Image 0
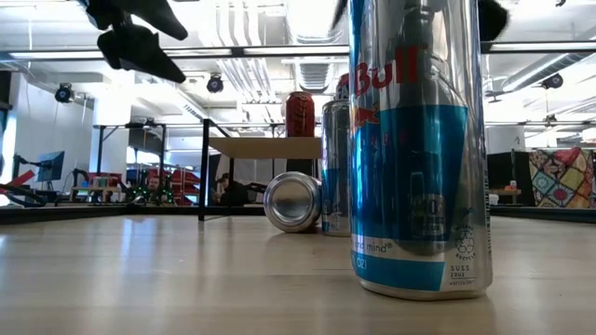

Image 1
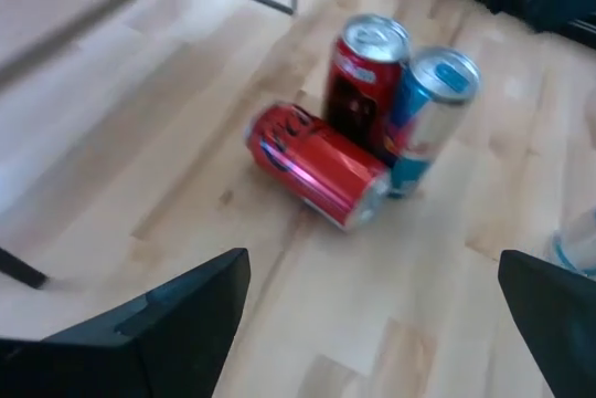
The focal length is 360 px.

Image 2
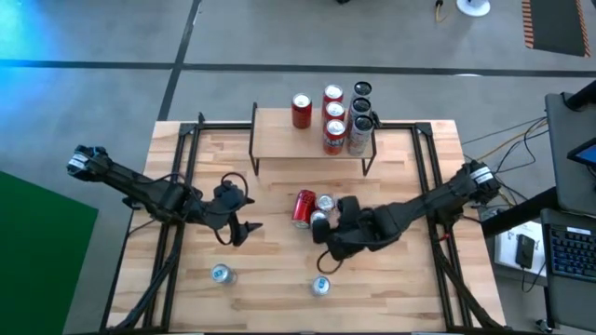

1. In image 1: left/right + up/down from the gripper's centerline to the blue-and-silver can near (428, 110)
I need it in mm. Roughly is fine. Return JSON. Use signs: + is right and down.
{"right_mm": 49, "down_mm": -30}
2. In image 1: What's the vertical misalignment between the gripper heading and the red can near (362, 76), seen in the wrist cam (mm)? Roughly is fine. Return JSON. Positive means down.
{"down_mm": -53}
